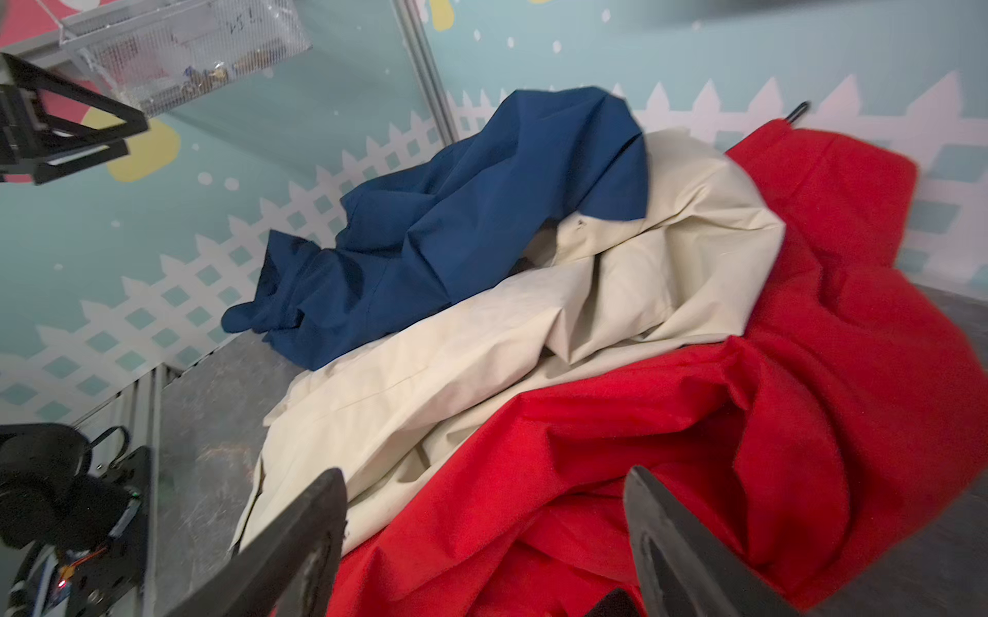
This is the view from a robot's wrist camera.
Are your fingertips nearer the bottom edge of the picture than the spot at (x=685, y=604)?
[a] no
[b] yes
[a]
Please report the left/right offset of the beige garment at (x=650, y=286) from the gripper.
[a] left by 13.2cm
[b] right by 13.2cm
[b]
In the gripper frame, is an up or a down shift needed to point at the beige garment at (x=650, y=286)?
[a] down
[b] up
[a]
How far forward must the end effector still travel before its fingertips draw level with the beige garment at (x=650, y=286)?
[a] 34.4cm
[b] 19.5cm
[b]
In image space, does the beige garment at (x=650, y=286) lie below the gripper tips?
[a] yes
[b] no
[b]
